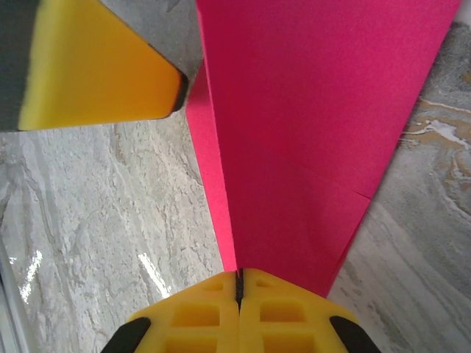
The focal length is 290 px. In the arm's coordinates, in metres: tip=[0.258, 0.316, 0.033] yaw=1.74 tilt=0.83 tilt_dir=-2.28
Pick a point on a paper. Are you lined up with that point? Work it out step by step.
Paper: at (316, 80)
Going straight down, the gripper lands at: (269, 276)
Offset right in the picture: about 0.027 m
Offset up in the picture: about 0.067 m
Picture right, in the arm's axes = (cos(yaw), sin(yaw)) = (cos(1.74), sin(1.74)) = (-0.168, 0.986)
Picture up, in the arm's axes = (-sin(yaw), cos(yaw)) = (-0.986, -0.168)
Move = offset right * picture right + offset up * picture up = 0.027 * (-0.168, 0.986) + 0.067 * (-0.986, -0.168) = (-0.071, 0.015) m
Goal = tip + move = (0.258, 0.316) + (-0.071, 0.015) = (0.187, 0.331) m
Length of the move = sqrt((-0.071)^2 + 0.015^2) = 0.073 m
Lined up (within 0.02 m)? 0.073 >= 0.02, so no
